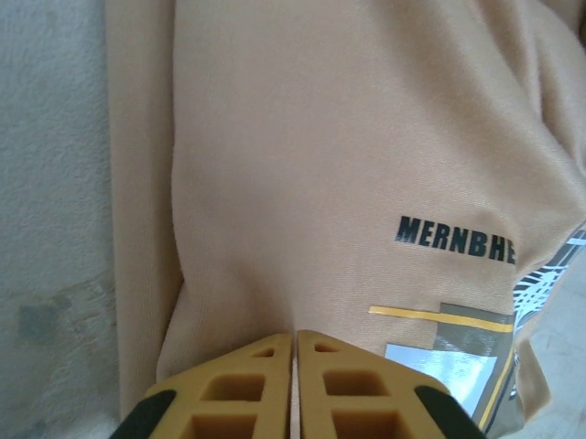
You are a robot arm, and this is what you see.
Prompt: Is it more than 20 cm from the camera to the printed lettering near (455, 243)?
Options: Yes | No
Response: No

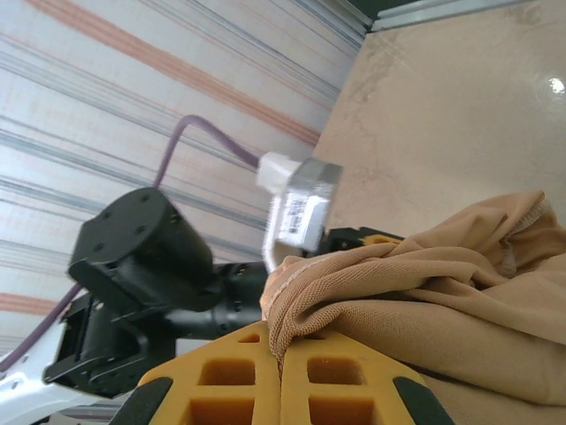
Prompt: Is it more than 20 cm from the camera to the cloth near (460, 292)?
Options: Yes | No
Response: No

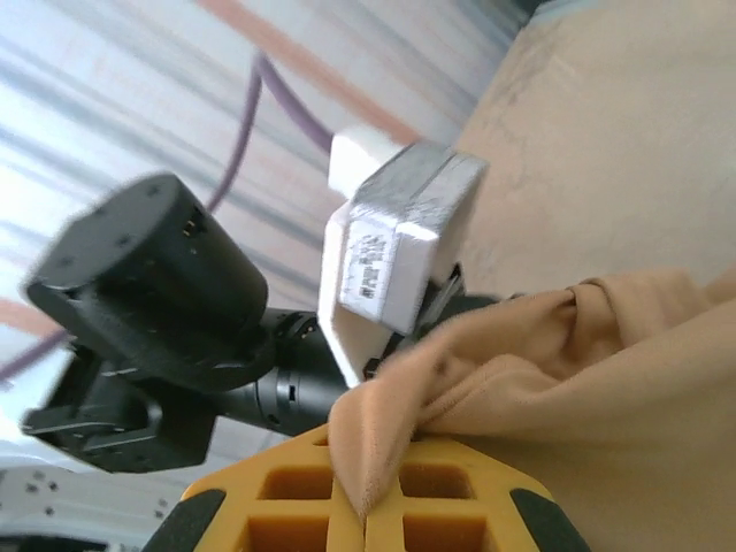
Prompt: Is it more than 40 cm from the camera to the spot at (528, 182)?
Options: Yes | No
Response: Yes

